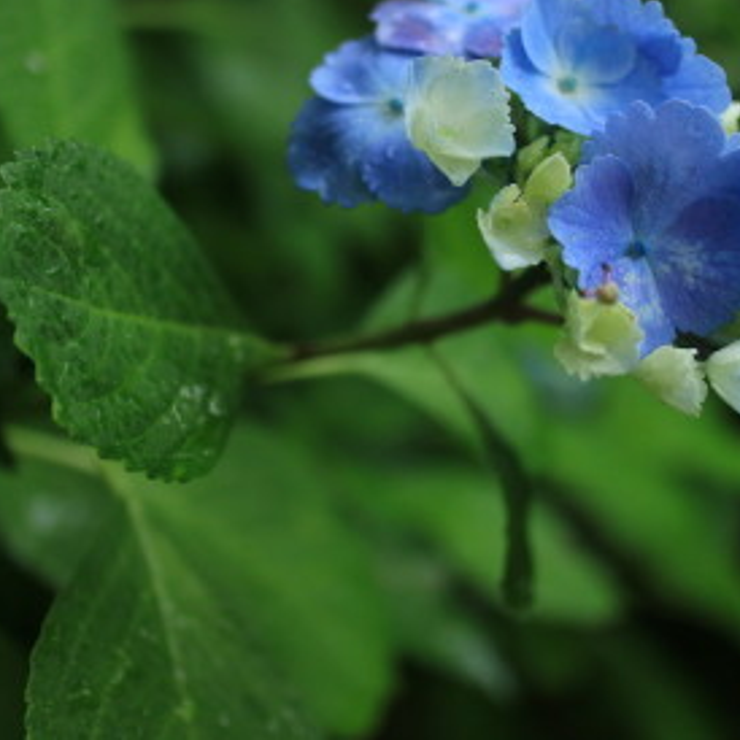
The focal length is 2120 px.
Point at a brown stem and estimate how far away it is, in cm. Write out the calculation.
Pixel: (444, 322)
Opposite edges: (287, 360), (544, 282)
Apparent size = √((544 - 287)² + (360 - 282)²) = 269 px
Physical size ≈ 4.5 cm
Distance from the camera = focal length · physical size / apparent size = 2120 · 4.5 / 269 = 35.5 cm
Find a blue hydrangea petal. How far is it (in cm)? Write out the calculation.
Pixel: (665, 220)
Opposite edges: (622, 112), (708, 333)
Apparent size = √((708 - 622)² + (333 - 112)²) = 237 px
Physical size ≈ 3.5 cm
Distance from the camera = focal length · physical size / apparent size = 2120 · 3.5 / 237 = 31.3 cm
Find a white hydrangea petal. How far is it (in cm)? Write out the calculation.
Pixel: (457, 114)
Opposite edges: (436, 58), (476, 168)
Apparent size = √((476 - 436)² + (168 - 58)²) = 117 px
Physical size ≈ 1.8 cm
Distance from the camera = focal length · physical size / apparent size = 2120 · 1.8 / 117 = 32.6 cm
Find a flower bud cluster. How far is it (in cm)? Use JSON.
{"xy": [636, 214], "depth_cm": 31.7}
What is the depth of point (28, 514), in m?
0.41
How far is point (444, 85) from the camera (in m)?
0.32
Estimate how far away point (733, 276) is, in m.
0.32
